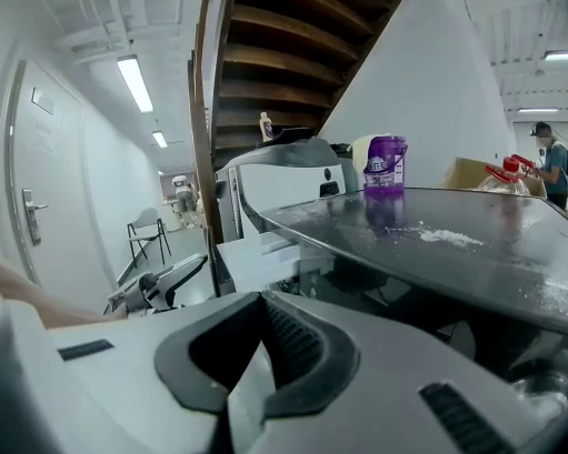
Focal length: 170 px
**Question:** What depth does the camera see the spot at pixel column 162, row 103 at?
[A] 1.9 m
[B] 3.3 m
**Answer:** A

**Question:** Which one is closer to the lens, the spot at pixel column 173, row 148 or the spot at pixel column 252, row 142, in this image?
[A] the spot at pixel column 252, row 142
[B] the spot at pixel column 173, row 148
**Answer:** A

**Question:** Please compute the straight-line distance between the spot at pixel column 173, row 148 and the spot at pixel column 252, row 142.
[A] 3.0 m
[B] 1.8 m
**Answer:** A

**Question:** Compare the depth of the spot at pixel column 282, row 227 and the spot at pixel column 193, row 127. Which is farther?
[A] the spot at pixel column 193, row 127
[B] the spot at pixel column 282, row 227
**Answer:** A

